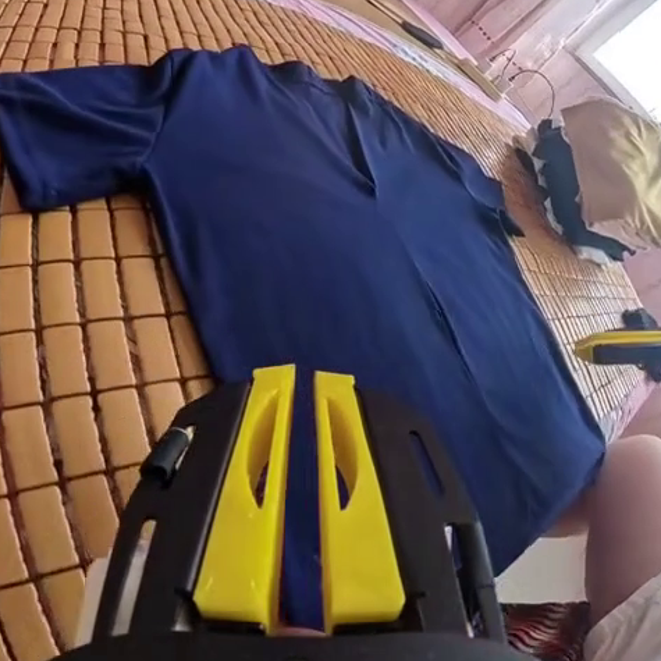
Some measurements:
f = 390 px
### In terms of depth, which comes first from the camera: the spot at pixel (479,167) or the spot at pixel (596,276)? Answer in JSON.
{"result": "spot at pixel (479,167)"}

### How much farther into the scene does the spot at pixel (505,117) lie than the spot at pixel (439,366)? Use inches. Answer in JSON.
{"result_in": 33.2}

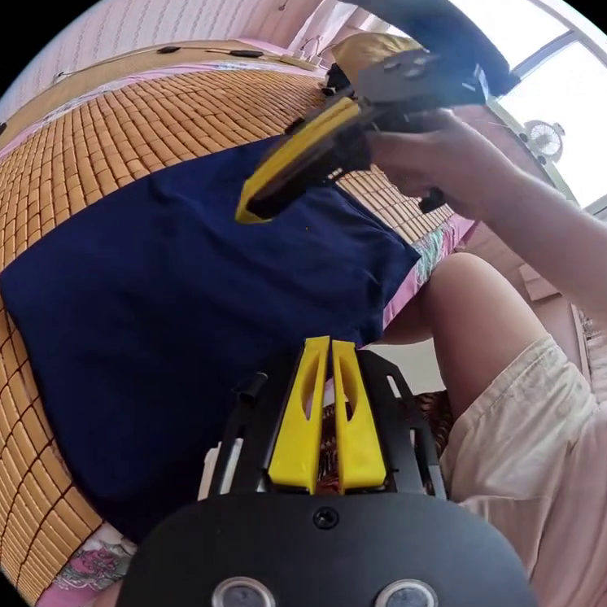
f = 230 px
### In terms of depth, which comes first from the camera: the spot at pixel (438,287) or the spot at pixel (345,226)? Answer in JSON.
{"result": "spot at pixel (345,226)"}

### How much farther into the scene does the spot at pixel (513,264) lie than the spot at pixel (279,507)? Use inches. Answer in JSON.
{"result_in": 47.2}

